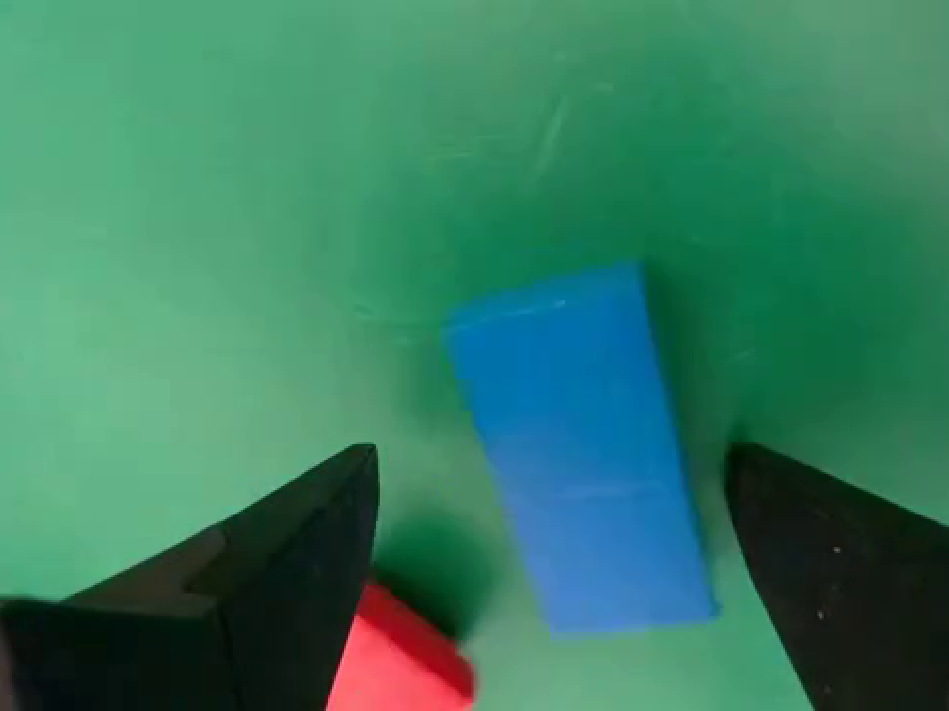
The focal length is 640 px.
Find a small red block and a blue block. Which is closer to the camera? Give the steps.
Small red block: at (398, 662), depth ≈ 13.2 cm
Blue block: at (584, 455), depth ≈ 10.4 cm
Compare the depths: 10.4 < 13.2
Closer: blue block
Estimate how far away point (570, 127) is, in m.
0.102
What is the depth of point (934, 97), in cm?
8.9
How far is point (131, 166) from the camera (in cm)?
12.2
